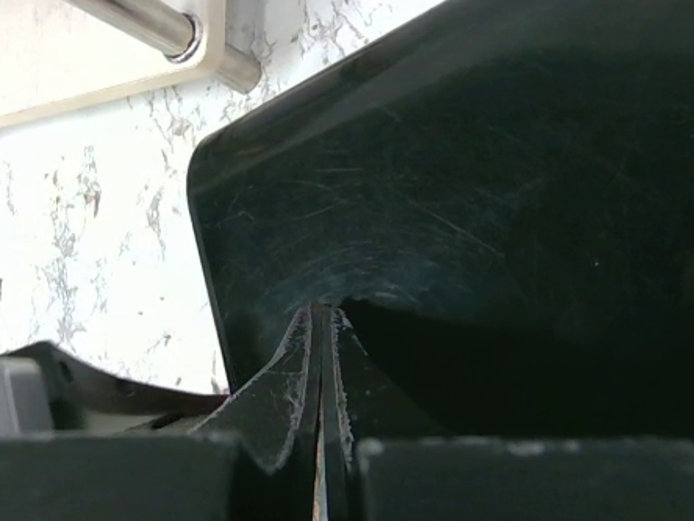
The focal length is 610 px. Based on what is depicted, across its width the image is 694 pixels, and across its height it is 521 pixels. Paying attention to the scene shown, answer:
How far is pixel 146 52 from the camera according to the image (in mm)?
359

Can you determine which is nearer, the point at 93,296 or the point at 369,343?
the point at 369,343

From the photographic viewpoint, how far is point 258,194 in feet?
0.543

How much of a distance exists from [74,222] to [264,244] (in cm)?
37.0

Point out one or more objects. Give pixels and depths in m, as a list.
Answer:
- black box (540,144): 0.132 m

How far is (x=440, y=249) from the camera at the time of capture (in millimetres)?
140

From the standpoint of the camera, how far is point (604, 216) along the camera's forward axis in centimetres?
12.5

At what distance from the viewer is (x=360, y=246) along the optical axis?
0.492ft

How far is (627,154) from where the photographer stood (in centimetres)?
12.3

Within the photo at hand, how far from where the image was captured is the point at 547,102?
0.131 metres

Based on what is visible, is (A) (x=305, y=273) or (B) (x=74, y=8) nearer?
(A) (x=305, y=273)

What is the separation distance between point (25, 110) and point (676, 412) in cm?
43.6

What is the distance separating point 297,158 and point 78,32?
0.311 m

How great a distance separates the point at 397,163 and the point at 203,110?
30.8 cm

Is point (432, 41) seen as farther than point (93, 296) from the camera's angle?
No

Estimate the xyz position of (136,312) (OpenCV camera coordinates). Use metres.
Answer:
(-0.152, 0.037, 0.436)

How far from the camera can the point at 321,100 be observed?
0.528ft

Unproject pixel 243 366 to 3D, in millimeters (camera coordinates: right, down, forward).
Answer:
(-28, 29, 164)
